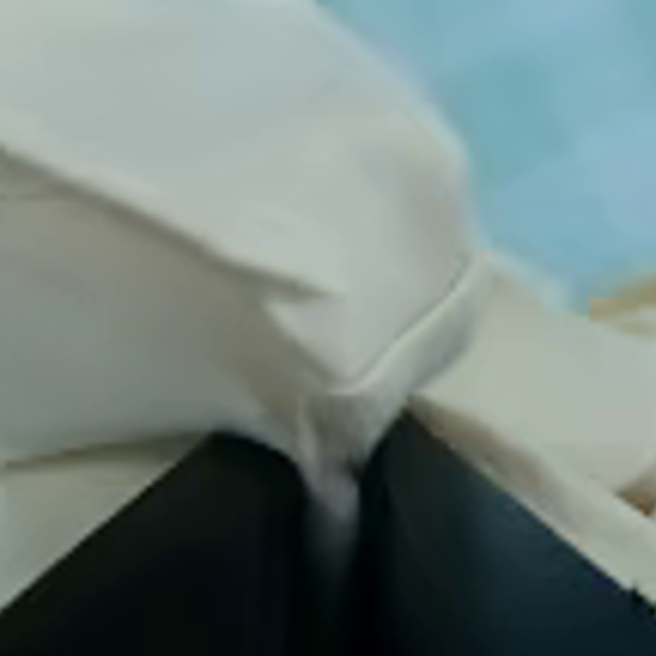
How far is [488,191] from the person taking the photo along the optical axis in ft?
1.508

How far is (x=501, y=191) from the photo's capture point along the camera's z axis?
18.23 inches

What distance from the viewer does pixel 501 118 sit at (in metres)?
0.464

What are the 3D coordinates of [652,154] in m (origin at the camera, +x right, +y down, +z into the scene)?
(0.107, -0.057, 0.476)

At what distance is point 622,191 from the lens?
0.473 metres

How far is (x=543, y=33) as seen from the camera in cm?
46.8

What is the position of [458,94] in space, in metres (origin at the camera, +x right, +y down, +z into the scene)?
(0.042, -0.074, 0.461)

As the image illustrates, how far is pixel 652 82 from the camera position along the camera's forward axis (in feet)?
1.564

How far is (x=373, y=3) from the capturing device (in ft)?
1.487

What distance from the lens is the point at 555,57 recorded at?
46.9 centimetres

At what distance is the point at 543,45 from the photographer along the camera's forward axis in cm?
46.8
